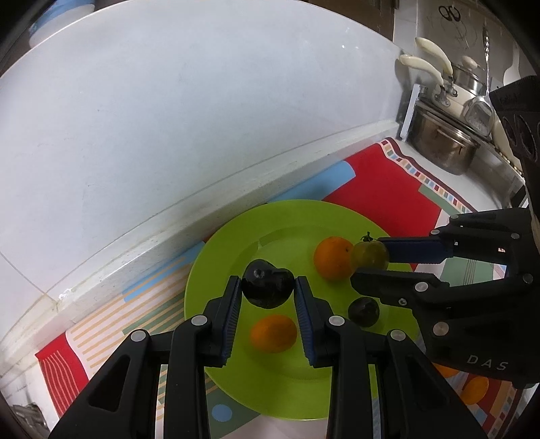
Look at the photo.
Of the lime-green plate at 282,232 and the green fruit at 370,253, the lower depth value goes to the green fruit.
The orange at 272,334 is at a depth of 13.5 cm.
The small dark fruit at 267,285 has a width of 2.9 cm.
